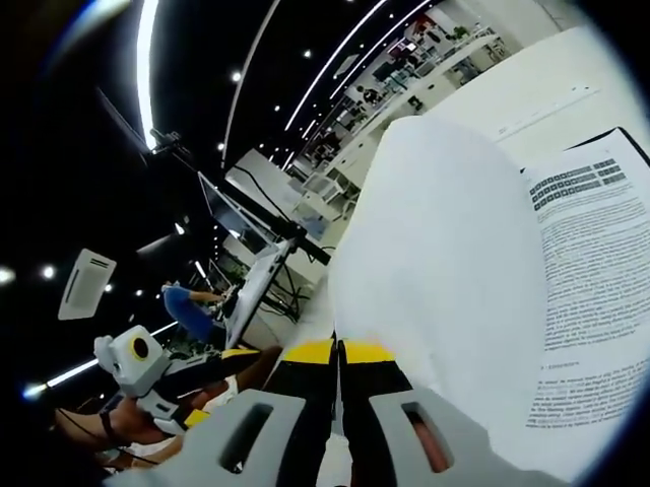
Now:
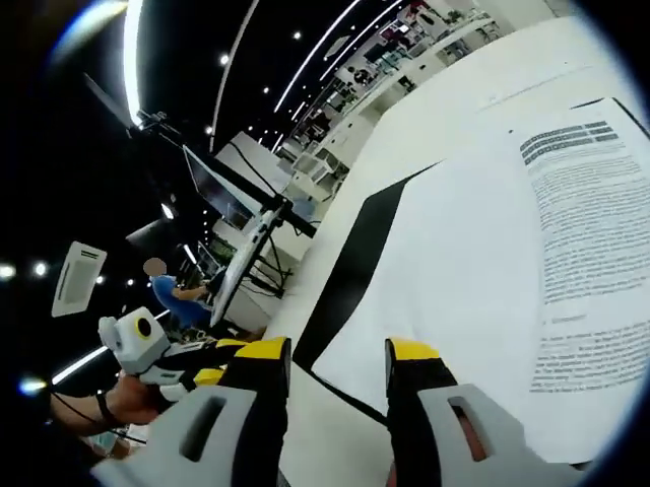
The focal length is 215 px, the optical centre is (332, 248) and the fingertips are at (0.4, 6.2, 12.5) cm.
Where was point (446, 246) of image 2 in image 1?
[454, 280]
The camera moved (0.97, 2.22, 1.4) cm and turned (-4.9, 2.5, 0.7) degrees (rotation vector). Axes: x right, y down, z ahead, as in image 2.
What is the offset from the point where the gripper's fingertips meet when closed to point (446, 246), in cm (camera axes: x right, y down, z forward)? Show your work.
Match in image 1: (454, 280)
Lens distortion: too large to triangulate
Estimated depth ~ 17.8 cm
Right of the camera ~ 10.4 cm
Down from the camera ~ -0.2 cm
From the fingertips = (right, down, depth) - fingertips = (10.4, -0.2, 17.8) - (0.4, 6.2, 12.5) = (10.0, -6.4, 5.3) cm
Would closing now pinch that exact spot? no
